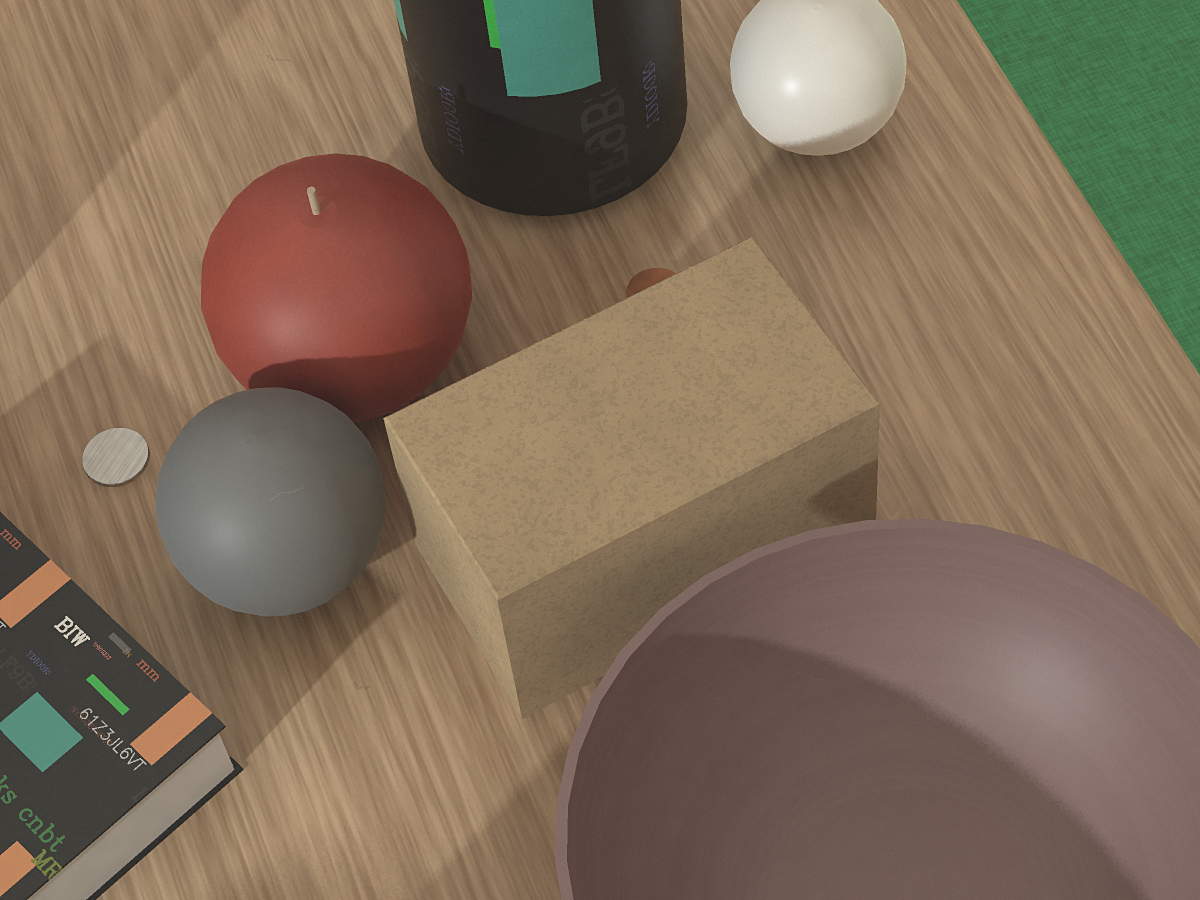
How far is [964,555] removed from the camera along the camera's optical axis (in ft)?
2.36

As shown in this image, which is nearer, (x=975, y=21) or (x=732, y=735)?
(x=732, y=735)

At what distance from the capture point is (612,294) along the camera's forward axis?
840 mm

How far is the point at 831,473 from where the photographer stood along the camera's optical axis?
0.74 meters

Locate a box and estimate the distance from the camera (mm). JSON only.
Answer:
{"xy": [631, 465], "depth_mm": 720}

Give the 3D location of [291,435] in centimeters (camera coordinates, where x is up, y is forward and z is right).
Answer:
(0.4, 74.0, -8.7)

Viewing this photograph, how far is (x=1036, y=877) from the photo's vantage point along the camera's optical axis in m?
0.72

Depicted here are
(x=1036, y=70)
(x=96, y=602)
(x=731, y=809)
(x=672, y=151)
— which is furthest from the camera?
(x=1036, y=70)

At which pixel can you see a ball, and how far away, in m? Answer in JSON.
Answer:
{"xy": [270, 501], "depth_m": 0.733}

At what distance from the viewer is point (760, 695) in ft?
2.40

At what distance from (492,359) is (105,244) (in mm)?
140

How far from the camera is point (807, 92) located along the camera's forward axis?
32.39 inches

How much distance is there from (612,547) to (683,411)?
0.150 feet

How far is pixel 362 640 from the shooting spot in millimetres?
777

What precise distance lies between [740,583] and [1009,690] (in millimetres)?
83

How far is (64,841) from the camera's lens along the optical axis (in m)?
0.72

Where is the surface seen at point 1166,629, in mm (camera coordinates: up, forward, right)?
(-47, 693, 149)

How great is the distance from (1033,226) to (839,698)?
19.0 centimetres
